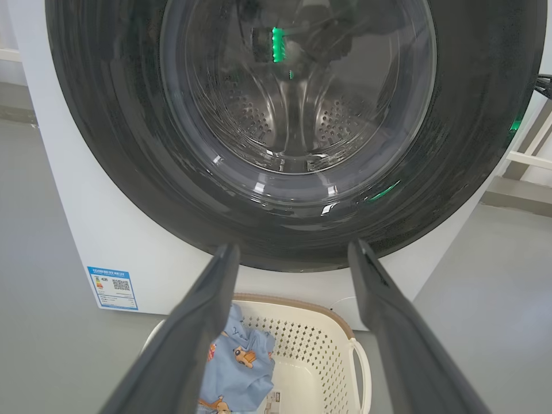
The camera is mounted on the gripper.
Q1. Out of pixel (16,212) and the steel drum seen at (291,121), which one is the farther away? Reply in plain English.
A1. Between the steel drum seen at (291,121) and pixel (16,212), the one that lies farther from the camera is pixel (16,212).

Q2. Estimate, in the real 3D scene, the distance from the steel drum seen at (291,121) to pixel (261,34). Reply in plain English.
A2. Measured point to point, the steel drum seen at (291,121) and pixel (261,34) are 4.1 inches apart.

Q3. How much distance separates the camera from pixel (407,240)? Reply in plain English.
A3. Pixel (407,240) is at a depth of 14.1 inches.

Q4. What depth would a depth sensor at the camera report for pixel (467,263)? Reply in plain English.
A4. The camera sees pixel (467,263) at a depth of 32.5 inches.

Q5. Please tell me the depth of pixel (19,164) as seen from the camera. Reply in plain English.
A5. The camera is separated from pixel (19,164) by 34.4 inches.

